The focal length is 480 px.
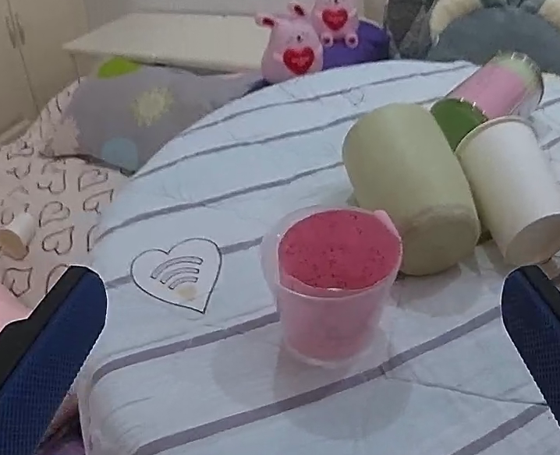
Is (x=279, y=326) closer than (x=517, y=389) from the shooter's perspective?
No

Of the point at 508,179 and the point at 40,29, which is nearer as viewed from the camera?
the point at 508,179

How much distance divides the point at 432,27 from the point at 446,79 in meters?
0.56

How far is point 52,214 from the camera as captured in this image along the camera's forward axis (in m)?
1.08

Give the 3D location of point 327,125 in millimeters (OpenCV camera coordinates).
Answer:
(46, -99, 460)

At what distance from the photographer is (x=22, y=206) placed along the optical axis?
1114 millimetres

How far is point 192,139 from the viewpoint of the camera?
1.505 ft

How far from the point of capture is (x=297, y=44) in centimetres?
80.0

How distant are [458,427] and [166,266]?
213 mm

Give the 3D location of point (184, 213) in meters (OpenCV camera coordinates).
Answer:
(-0.075, -0.009, 0.373)

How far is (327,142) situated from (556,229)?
0.23m

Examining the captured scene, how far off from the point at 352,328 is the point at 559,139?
31.4 cm

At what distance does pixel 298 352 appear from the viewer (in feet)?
0.89

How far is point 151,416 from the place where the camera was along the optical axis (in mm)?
245

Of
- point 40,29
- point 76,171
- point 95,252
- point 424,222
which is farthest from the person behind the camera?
point 40,29

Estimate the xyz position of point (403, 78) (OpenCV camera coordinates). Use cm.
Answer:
(14.4, -17.0, 52.5)

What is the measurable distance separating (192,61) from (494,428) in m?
1.25

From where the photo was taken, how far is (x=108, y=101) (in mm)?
1226

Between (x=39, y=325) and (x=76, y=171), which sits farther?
(x=76, y=171)

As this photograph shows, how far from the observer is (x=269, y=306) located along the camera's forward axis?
11.79 inches

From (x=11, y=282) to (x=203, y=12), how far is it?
1185 millimetres

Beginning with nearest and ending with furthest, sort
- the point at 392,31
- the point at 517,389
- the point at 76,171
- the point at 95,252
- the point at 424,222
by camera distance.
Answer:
the point at 517,389
the point at 424,222
the point at 95,252
the point at 392,31
the point at 76,171

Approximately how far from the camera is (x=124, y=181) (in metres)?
1.16
